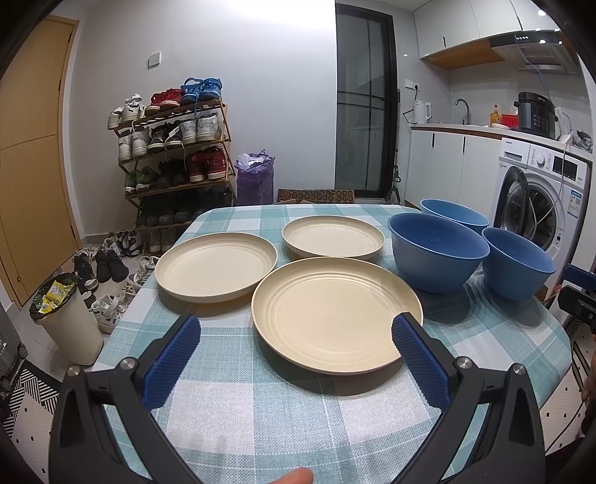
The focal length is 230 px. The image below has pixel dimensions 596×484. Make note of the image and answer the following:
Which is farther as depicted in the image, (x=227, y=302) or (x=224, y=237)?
(x=224, y=237)

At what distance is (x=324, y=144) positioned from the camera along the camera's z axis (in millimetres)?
1317

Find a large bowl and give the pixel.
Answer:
(438, 253)

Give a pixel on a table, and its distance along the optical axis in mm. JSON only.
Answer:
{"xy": [260, 409], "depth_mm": 158}

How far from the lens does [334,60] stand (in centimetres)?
105.5

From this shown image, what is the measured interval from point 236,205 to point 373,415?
1.26m

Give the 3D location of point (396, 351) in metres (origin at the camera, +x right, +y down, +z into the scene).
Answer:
(0.100, 0.105, 0.197)

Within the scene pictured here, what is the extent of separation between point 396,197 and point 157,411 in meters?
2.38

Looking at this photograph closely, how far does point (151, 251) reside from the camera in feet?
4.14

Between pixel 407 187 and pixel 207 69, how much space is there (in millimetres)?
2065

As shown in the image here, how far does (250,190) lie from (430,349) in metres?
1.10

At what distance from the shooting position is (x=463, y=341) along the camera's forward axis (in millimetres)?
207

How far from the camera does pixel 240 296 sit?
277 mm

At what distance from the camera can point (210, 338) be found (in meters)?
0.23

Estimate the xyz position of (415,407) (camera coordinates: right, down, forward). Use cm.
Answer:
(10.7, 14.5, 14.8)

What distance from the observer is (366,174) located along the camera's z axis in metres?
2.10

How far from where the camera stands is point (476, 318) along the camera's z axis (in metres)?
0.24

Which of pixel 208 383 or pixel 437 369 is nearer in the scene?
pixel 437 369

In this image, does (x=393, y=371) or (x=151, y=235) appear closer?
(x=393, y=371)
